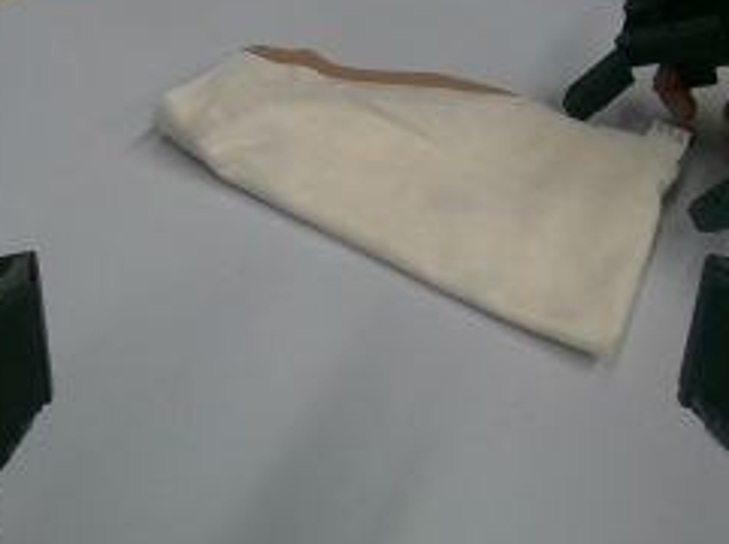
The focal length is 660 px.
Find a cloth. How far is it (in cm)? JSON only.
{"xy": [500, 194], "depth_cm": 31.9}
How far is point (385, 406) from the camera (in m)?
0.241
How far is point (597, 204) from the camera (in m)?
0.315
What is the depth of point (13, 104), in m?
0.338
